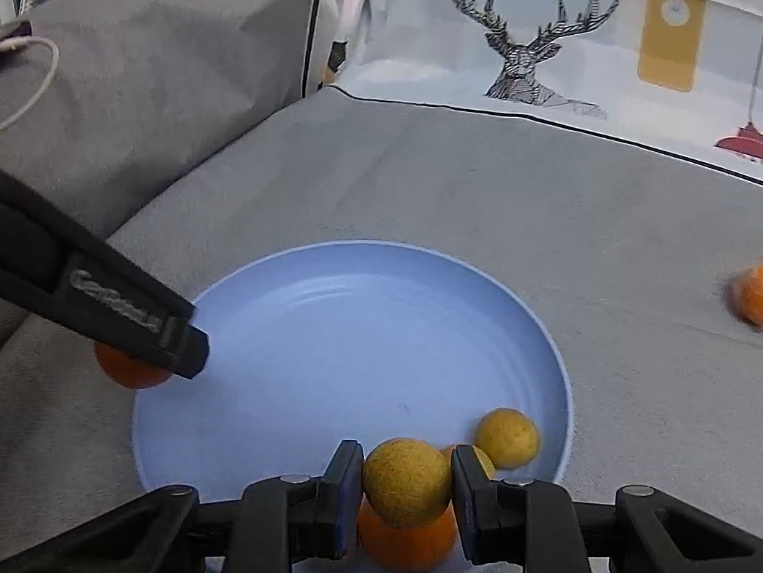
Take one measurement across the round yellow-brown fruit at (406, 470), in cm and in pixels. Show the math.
Actual size ≈ 2.2 cm
Edge pixels: (406, 438), (406, 527)
Apparent size = 527 - 438 = 89 px
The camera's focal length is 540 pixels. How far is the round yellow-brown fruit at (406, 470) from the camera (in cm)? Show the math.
Distance from the camera = focal length · actual size / apparent size = 540 · 2.2 / 89 = 13.3 cm
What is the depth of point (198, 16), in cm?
32.5
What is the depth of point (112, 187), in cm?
29.7
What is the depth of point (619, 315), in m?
0.30
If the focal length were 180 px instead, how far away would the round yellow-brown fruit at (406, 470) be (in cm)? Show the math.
Distance from the camera = focal length · actual size / apparent size = 180 · 2.2 / 89 = 4.4 cm
